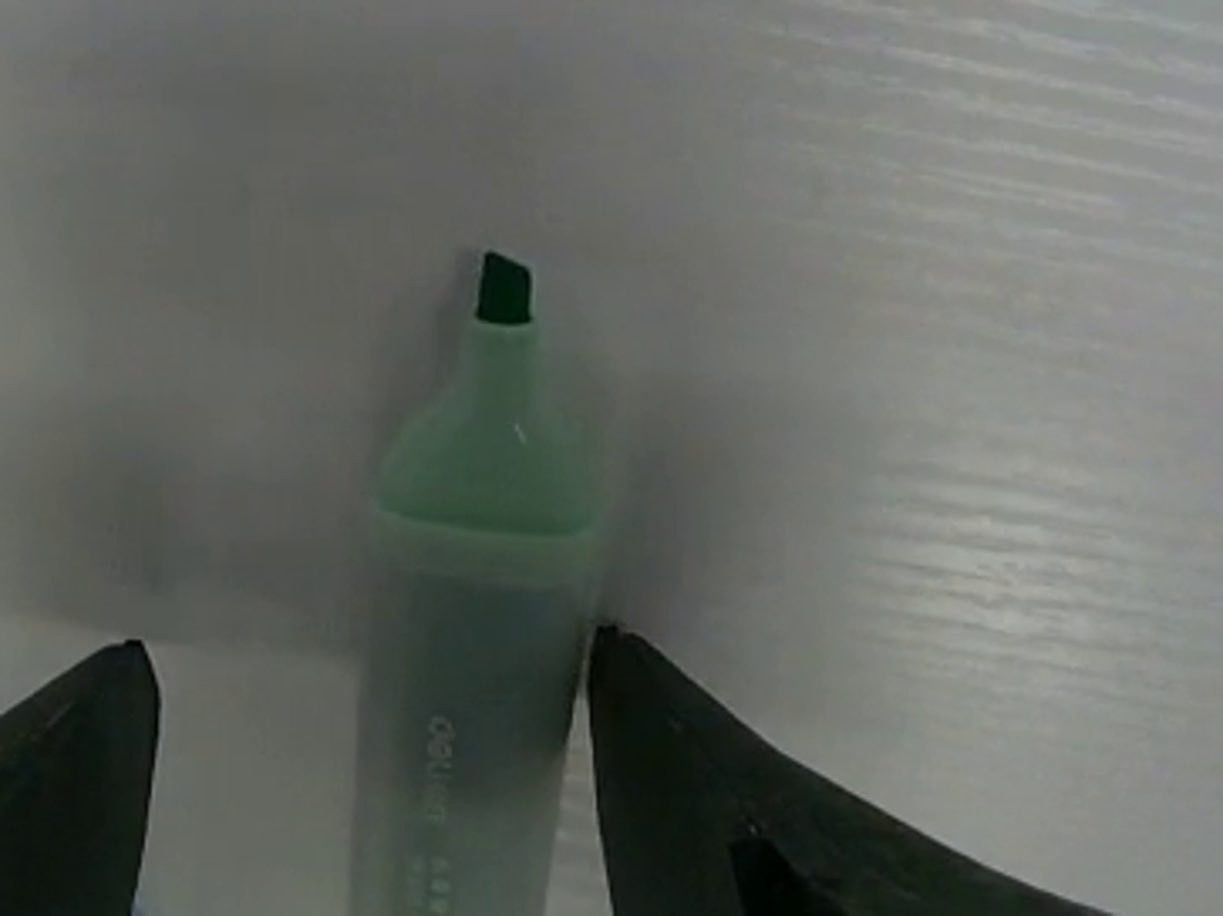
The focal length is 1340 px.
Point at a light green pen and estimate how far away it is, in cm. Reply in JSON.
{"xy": [490, 493], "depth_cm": 13.7}
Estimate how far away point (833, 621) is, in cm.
14.7
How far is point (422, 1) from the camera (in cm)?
12.6
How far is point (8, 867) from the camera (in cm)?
9.8
